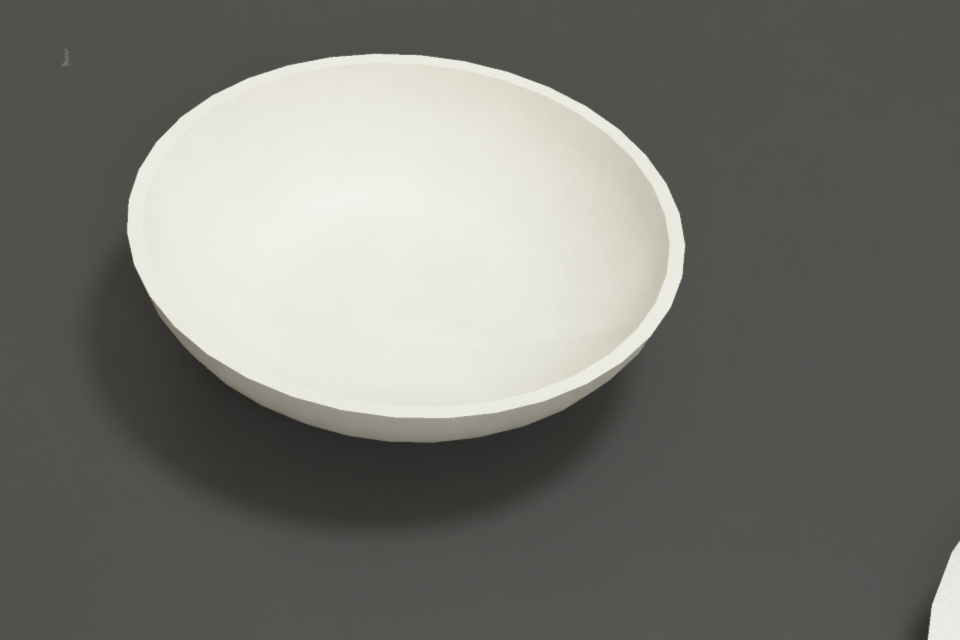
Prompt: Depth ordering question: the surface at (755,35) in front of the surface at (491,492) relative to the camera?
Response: No

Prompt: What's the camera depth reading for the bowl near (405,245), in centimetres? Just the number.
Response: 57.4

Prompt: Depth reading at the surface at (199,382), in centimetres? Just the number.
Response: 54.4

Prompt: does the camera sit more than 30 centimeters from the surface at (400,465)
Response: Yes

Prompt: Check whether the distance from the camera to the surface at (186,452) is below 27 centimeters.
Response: No

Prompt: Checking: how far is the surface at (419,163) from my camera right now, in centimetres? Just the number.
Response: 58.4

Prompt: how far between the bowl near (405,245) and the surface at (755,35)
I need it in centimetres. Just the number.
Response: 11.9

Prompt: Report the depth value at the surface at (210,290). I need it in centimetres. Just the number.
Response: 55.1

